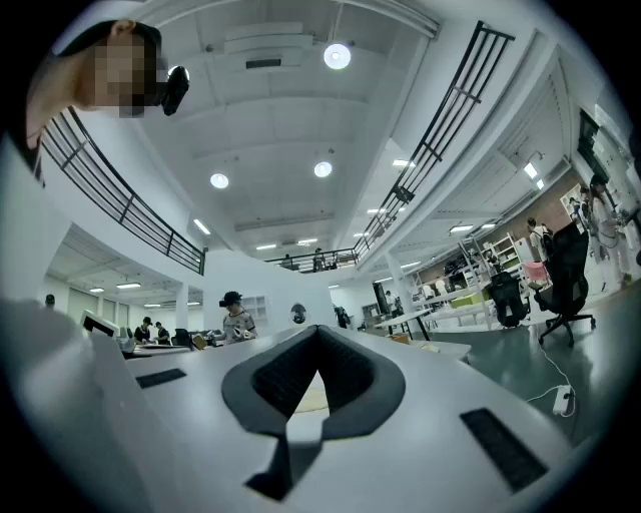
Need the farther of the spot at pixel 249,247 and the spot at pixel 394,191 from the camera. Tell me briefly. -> The spot at pixel 249,247 is the farther one.
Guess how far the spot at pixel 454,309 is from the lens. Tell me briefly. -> 9.9 feet or so.
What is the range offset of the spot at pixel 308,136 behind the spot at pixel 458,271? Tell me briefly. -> The spot at pixel 308,136 sits 6.0 feet further back.
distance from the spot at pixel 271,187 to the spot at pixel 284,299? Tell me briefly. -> Just about 13.9 feet.
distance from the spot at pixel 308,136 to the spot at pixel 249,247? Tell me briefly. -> ~23.3 feet
